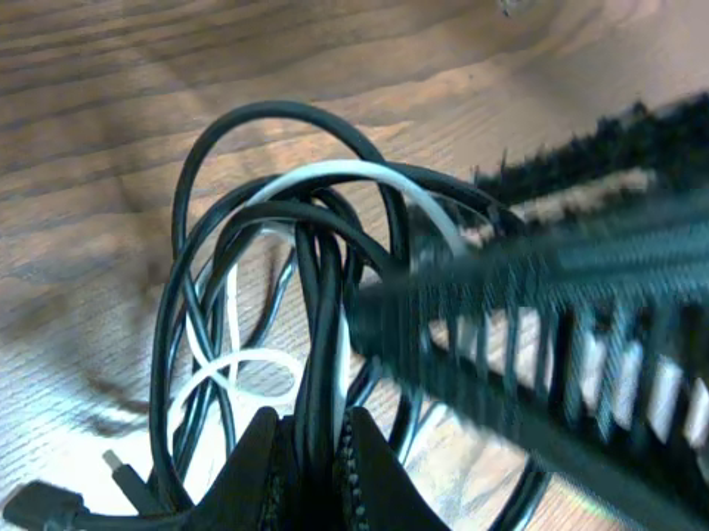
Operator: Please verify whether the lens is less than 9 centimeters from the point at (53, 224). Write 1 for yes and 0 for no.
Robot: 0
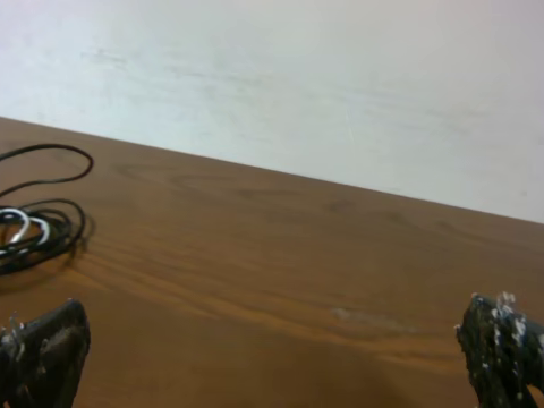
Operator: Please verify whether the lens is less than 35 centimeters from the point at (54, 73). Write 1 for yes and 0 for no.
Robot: 0
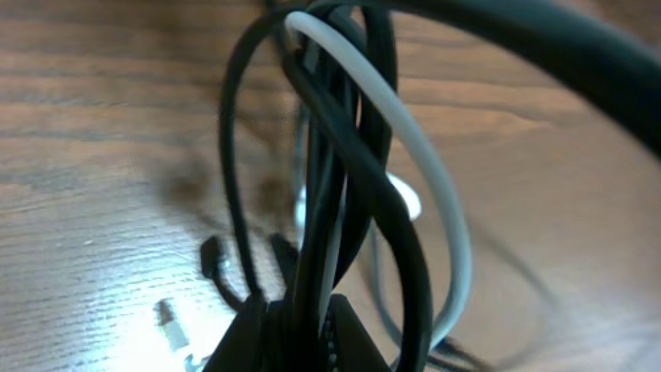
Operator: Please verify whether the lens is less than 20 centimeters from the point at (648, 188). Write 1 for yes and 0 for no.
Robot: 0
